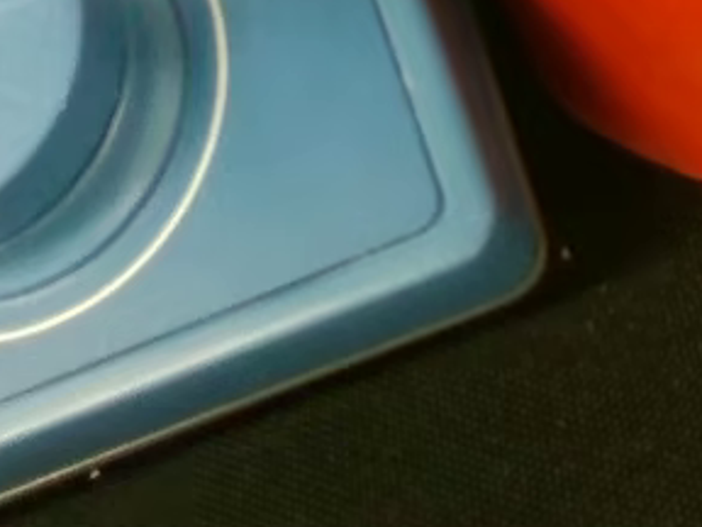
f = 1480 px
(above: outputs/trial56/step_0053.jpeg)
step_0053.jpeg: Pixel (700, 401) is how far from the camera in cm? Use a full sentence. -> In camera coordinates, pixel (700, 401) has a depth of 12.5 centimetres.
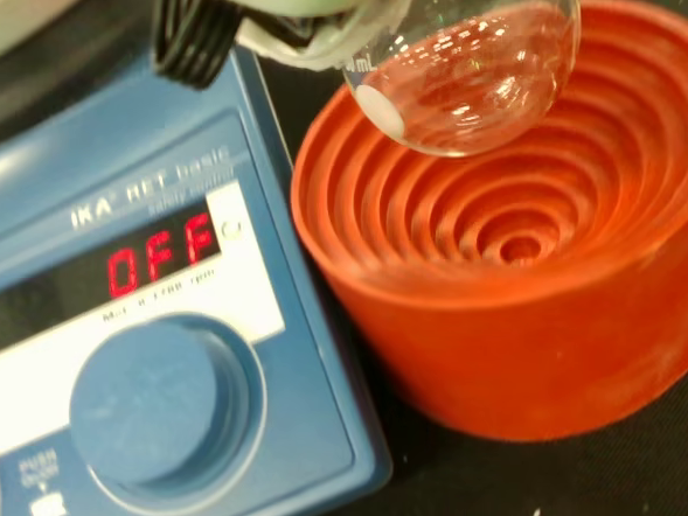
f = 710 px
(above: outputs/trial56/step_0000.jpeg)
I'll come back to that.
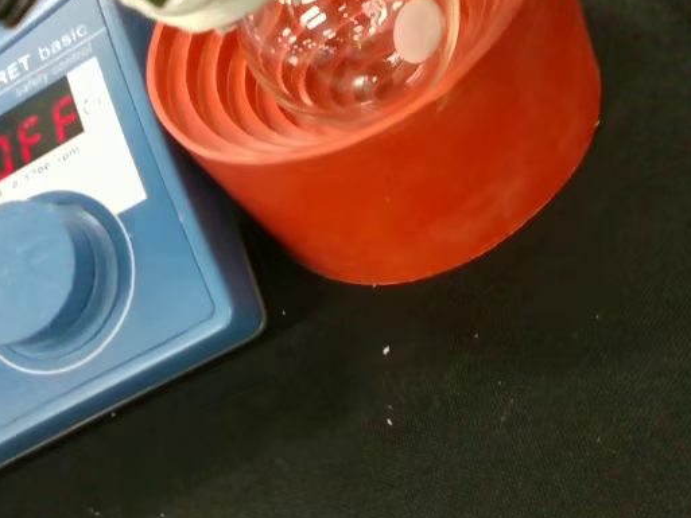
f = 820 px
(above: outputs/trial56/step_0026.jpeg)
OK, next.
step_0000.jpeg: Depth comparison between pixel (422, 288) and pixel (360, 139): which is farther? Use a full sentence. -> Comparing pixel (360, 139) and pixel (422, 288), the more distant object is pixel (360, 139).
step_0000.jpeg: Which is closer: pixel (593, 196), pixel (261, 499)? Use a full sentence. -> The nearer to the camera, of pixel (593, 196) and pixel (261, 499), is pixel (261, 499).
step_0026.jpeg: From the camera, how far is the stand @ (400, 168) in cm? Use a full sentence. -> The depth of the stand @ (400, 168) is 15.7 centimetres.
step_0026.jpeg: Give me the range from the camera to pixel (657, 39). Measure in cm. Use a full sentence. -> Relative to the camera, pixel (657, 39) sits at a depth of 19.2 centimetres.
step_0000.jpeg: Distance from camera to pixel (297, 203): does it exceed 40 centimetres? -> no
